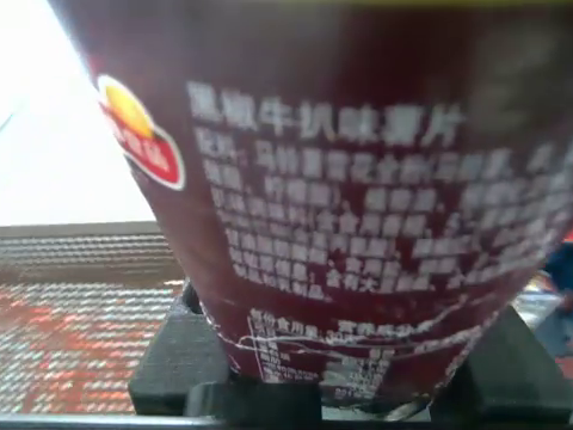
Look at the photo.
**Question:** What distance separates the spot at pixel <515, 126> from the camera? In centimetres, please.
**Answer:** Approx. 3.4 centimetres.

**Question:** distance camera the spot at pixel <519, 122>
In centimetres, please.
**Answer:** Approx. 3.4 centimetres.

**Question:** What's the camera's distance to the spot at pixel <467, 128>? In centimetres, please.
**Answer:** Approx. 3.4 centimetres.

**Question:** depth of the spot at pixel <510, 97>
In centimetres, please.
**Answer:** Approx. 3.3 centimetres.

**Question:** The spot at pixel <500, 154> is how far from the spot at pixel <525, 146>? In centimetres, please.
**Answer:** Approx. 0.2 centimetres.

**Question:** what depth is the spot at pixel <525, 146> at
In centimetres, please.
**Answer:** Approx. 3.5 centimetres.

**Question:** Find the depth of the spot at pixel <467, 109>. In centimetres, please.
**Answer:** Approx. 3.3 centimetres.

